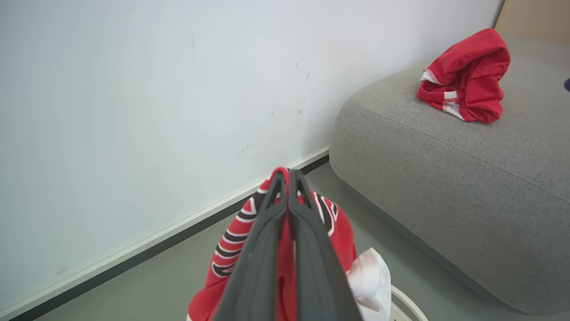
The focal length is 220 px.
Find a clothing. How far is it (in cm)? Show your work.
Location: (460, 89)
Endpoints: (457, 116), (469, 37)
Size in pixels = √((469 - 457)² + (116 - 37)²) = 80 px
Real size ≈ 14.4 cm
Distance from the camera = focal length · real size / size in pixels = 220 · 14.4 / 80 = 39.6 cm
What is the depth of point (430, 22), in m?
0.751
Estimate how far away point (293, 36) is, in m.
0.497
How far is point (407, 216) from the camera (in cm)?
46.4
